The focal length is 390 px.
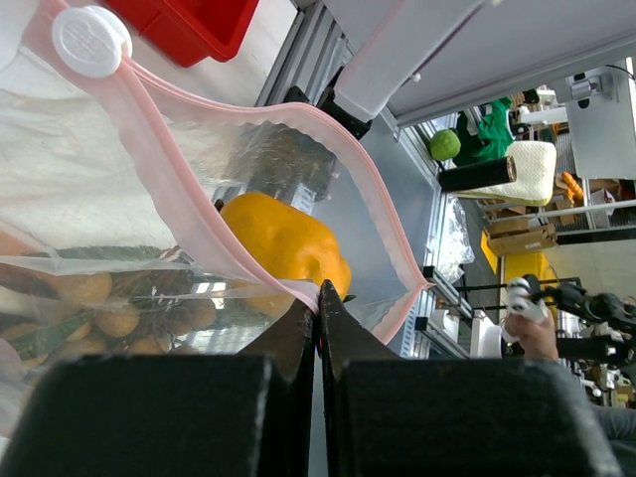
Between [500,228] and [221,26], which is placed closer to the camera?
[221,26]

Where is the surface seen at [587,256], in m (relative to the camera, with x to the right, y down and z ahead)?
(2.793, 0.161, 4.031)

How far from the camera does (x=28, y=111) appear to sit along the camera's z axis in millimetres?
199

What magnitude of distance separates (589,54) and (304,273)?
0.725m

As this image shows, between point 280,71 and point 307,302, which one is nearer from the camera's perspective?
point 307,302

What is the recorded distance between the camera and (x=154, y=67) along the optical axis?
1.390ft

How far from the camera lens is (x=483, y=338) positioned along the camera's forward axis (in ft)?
3.241

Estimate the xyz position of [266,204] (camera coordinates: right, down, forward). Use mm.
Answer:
(-24, -17, 173)

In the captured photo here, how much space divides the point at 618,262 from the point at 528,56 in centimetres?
424.6

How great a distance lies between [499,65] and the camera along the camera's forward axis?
27.98 inches

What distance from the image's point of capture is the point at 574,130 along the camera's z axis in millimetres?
956

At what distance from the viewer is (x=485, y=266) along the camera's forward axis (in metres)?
3.914

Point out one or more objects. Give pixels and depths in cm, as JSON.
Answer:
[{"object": "white slider", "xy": [89, 40], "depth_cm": 10.6}]

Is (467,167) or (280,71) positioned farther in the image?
(467,167)

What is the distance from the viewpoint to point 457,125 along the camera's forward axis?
1.358 meters

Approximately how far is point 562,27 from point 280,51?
464 millimetres

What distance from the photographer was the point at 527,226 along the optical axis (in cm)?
397.1

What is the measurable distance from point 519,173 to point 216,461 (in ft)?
6.665
